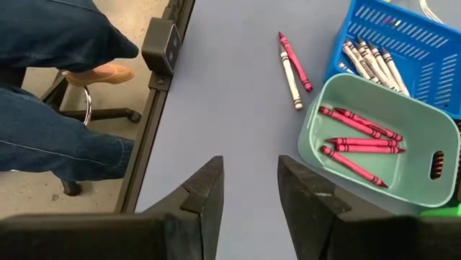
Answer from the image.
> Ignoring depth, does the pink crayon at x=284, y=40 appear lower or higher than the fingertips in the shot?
higher
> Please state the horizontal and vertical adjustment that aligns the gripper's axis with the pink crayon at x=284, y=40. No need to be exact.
right by 0.06 m, then up by 0.06 m
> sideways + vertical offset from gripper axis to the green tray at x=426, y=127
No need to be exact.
right by 0.21 m, then down by 0.04 m
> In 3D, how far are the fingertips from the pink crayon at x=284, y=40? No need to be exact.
about 0.25 m
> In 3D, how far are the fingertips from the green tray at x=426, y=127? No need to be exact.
about 0.27 m
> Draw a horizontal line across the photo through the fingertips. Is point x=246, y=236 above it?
no
